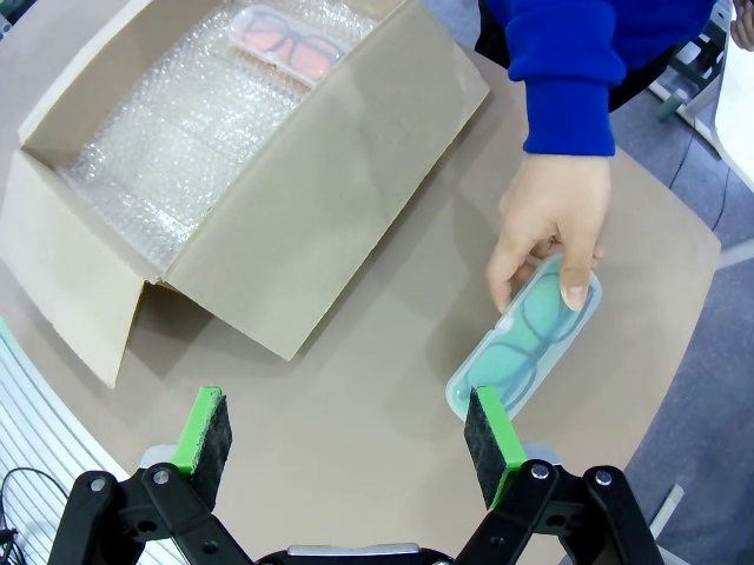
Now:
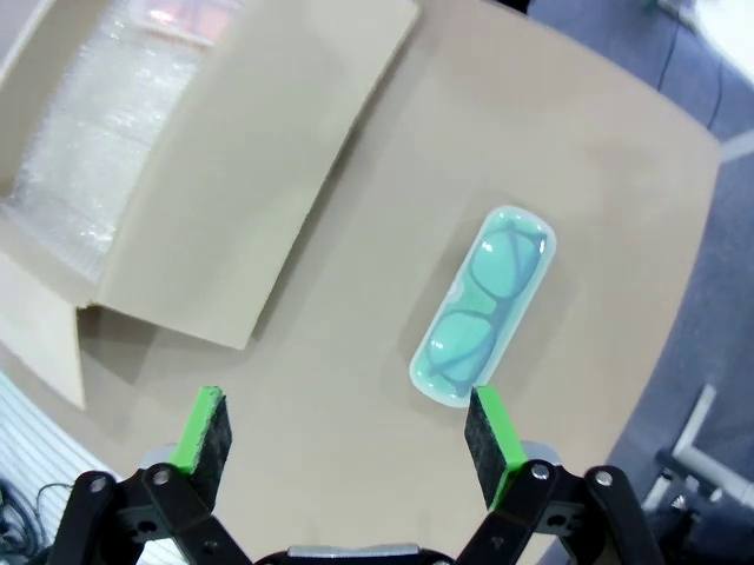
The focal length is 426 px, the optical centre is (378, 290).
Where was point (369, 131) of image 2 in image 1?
[434, 189]
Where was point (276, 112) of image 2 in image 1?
[366, 153]
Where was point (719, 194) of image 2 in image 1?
[709, 303]
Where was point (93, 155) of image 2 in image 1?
[169, 152]
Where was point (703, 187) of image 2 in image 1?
[704, 279]
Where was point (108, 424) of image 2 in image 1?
[123, 413]
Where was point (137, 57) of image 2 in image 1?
[229, 73]
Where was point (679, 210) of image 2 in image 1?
[682, 295]
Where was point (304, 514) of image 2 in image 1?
[312, 533]
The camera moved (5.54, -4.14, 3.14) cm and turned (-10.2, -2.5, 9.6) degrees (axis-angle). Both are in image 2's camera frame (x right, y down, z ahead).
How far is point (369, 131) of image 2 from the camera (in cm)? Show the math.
Match in image 1: (434, 189)
Lens distortion: too large to triangulate
Depth ≈ 34.1 cm
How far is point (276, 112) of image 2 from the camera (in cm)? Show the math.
Match in image 1: (366, 153)
Lens distortion: too large to triangulate
Depth ≈ 28.8 cm
